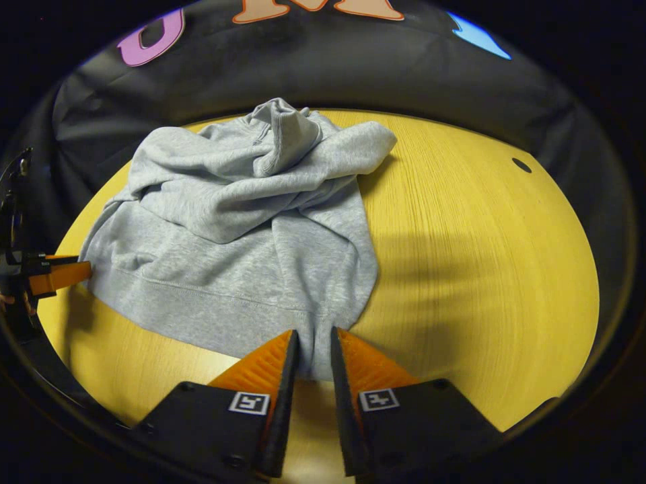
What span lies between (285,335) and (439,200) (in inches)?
8.81

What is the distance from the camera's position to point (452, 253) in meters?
0.180

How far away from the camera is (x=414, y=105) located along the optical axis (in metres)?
0.367

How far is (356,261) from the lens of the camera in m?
0.174

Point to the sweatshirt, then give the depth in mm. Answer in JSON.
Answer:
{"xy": [242, 242], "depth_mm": 182}

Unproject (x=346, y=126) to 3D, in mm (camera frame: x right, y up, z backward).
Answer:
(49, 251, -355)

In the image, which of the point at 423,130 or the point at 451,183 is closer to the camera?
the point at 451,183

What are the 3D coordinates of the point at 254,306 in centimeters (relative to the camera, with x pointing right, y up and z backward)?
(-5.1, -5.6, -15.1)

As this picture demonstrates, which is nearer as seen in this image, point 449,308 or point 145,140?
point 449,308

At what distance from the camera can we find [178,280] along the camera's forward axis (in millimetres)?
156

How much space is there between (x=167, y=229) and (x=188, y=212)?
45 millimetres

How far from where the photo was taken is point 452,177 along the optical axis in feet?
0.828

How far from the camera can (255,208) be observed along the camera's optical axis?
18.0cm

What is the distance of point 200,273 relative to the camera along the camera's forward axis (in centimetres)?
16.0

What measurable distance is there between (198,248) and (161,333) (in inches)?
3.93

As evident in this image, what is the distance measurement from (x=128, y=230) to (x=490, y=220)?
1.455ft

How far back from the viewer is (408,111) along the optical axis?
0.390m

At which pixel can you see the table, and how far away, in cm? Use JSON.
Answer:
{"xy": [472, 255], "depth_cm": 17.7}
